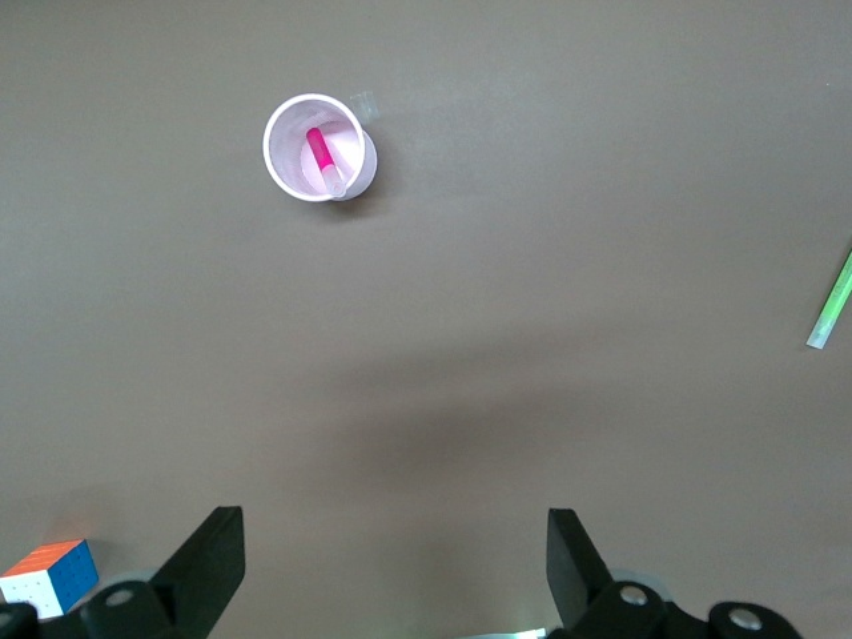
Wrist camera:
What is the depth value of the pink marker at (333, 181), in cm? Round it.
43
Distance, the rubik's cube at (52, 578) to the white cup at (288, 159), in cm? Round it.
55
